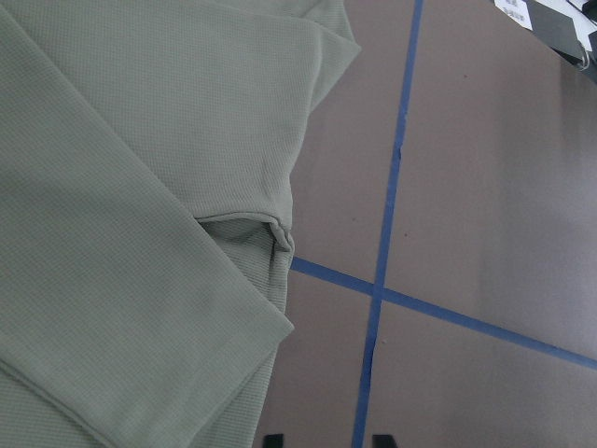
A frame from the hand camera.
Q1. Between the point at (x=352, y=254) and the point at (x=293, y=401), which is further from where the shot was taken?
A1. The point at (x=352, y=254).

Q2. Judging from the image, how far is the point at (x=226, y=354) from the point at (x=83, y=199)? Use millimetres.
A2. 128 mm.

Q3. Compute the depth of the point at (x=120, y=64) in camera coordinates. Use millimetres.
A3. 284 mm.

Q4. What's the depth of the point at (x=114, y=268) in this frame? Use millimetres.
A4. 254 mm.

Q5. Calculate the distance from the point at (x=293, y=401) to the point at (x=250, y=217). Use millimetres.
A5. 127 mm.

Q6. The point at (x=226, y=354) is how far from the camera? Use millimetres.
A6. 276 mm.

